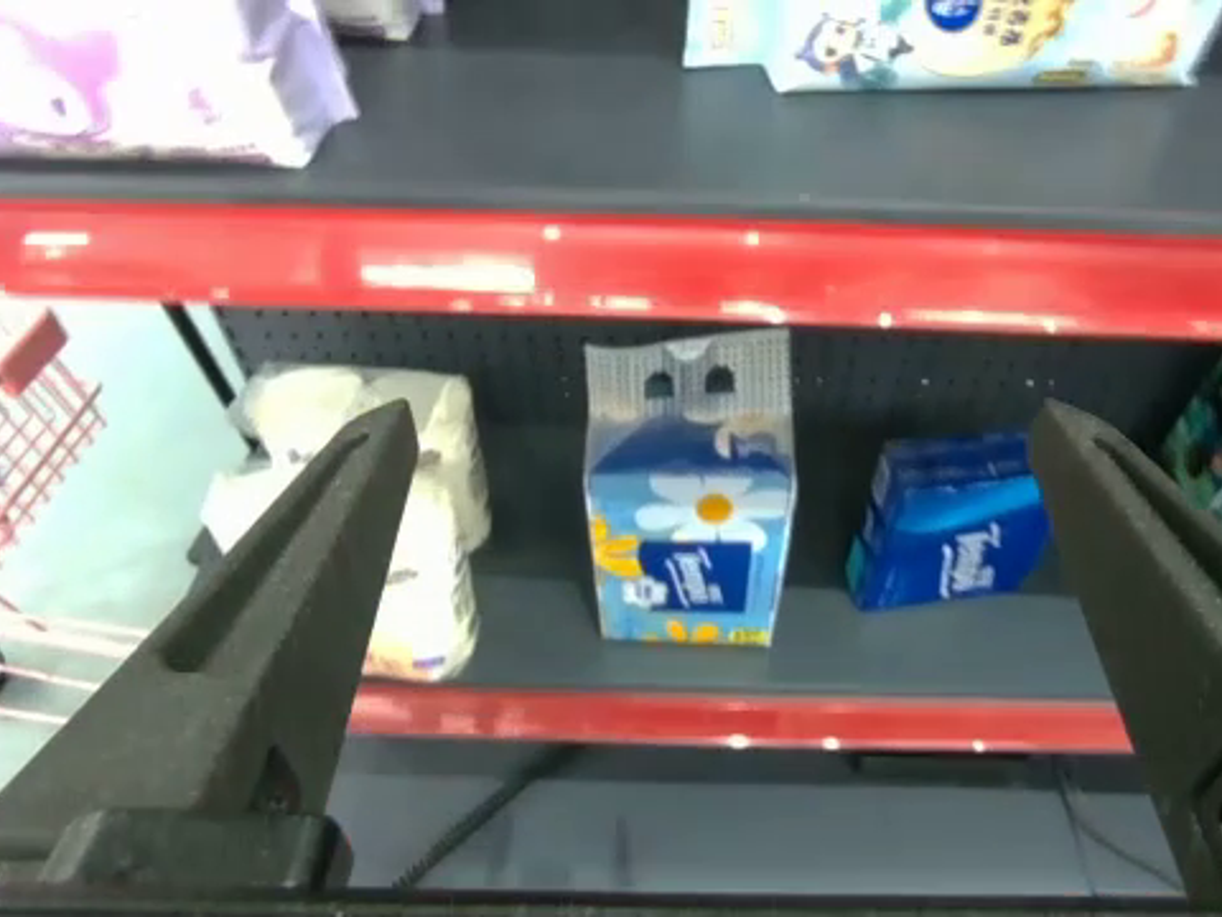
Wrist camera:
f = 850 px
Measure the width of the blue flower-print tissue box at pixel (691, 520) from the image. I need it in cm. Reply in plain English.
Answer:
Something like 13.2cm.
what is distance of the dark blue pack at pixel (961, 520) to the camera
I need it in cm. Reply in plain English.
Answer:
It's roughly 60.3cm from the lens.
